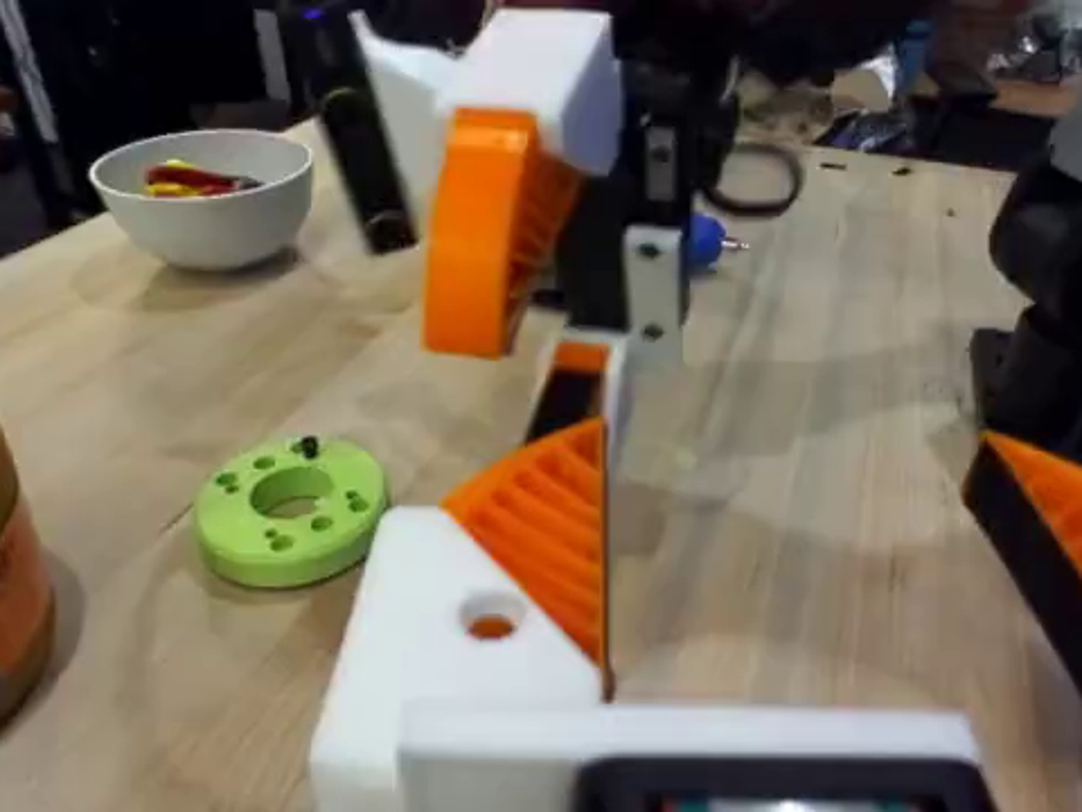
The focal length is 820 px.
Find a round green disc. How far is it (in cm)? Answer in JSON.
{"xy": [291, 506], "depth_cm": 40.6}
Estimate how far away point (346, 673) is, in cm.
13.5
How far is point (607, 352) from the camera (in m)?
0.295
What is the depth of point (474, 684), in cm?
13.0
